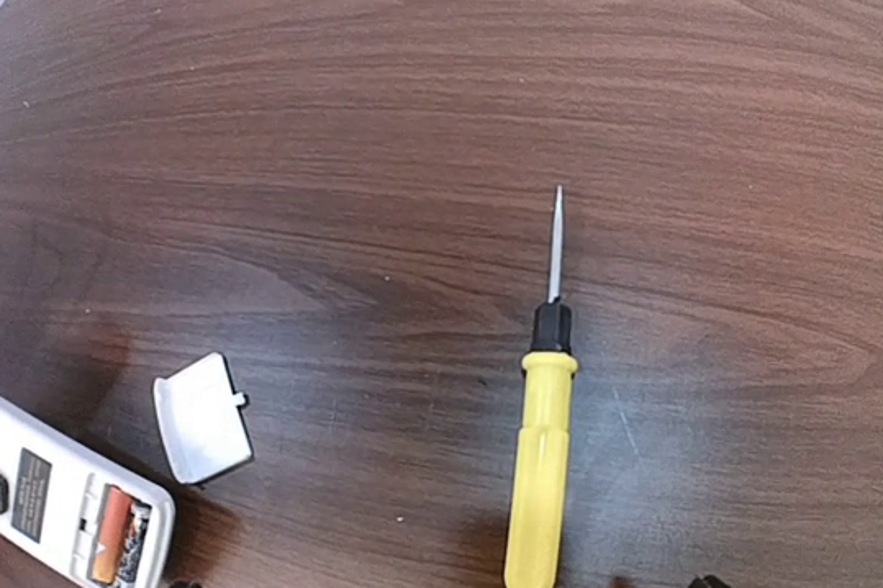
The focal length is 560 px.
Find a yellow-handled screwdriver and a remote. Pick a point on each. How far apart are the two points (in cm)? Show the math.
Yellow-handled screwdriver: at (541, 461), depth ≈ 16.9 cm
Remote: at (36, 483), depth ≈ 17.2 cm
Gap in the image plane ≈ 19.0 cm
Depth gap = 17.2 - 16.9 = 0.3 cm
Straight-line distance = √(gap in the image plane² + depth gap²) = √(19.0² + 0.3²) = 19.0 cm
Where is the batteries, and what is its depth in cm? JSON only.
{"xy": [117, 533], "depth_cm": 17.8}
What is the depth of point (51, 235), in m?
0.28
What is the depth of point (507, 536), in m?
0.18
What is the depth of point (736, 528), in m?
0.16
